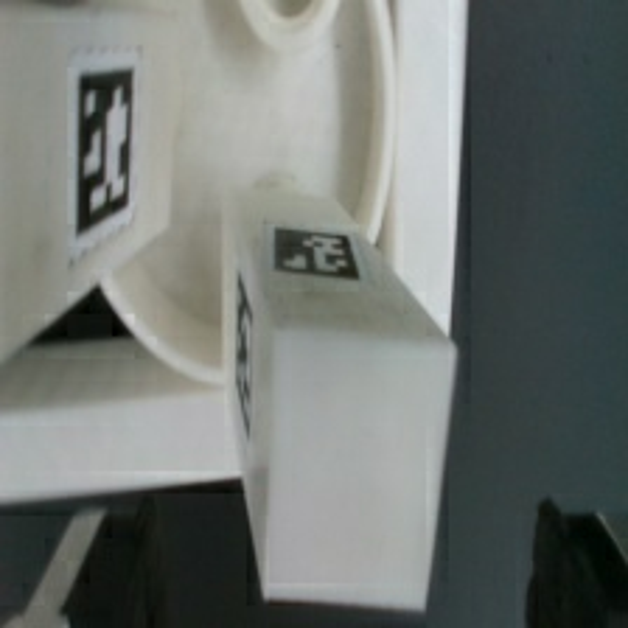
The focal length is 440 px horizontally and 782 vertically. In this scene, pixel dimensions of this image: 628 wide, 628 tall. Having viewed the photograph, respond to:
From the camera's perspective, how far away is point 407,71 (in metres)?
0.135

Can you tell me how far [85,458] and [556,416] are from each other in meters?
0.194

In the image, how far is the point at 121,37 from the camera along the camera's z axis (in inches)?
4.07

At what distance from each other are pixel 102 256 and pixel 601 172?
181 mm

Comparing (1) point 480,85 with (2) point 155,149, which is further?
(1) point 480,85

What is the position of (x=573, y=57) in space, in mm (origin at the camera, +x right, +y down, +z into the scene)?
(96, -53, 167)

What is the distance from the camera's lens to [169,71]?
0.129 metres

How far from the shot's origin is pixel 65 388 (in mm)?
156

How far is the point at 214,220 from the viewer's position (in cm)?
16.0

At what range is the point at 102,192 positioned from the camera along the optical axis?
0.341 ft

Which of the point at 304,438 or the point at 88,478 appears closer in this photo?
the point at 304,438

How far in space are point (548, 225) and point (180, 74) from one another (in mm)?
144

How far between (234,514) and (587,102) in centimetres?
17.3

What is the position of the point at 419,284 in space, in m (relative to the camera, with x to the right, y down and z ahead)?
(0.034, -0.005, 0.150)

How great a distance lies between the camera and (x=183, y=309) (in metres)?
0.165

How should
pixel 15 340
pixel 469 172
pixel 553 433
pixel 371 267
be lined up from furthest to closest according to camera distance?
1. pixel 553 433
2. pixel 469 172
3. pixel 371 267
4. pixel 15 340

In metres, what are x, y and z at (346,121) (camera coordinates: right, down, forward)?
(0.010, -0.037, 0.157)

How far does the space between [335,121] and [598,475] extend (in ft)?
0.523

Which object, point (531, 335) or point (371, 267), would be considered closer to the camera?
point (371, 267)

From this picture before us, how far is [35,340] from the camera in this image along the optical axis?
6.81 inches

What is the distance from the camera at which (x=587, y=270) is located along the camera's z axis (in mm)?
186

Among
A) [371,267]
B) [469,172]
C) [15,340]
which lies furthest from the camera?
[469,172]

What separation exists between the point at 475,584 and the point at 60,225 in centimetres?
20.1
